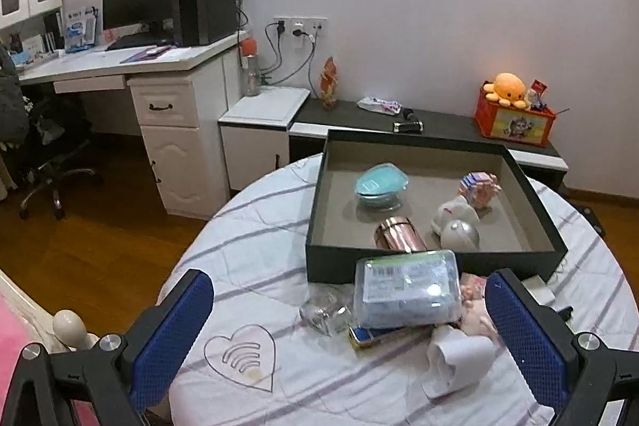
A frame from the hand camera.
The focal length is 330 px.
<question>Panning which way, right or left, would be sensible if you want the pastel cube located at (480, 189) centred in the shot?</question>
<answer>Right</answer>
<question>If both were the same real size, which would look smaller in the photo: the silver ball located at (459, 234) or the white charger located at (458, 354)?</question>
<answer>The silver ball</answer>
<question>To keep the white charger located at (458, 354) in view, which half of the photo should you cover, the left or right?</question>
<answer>Left</answer>
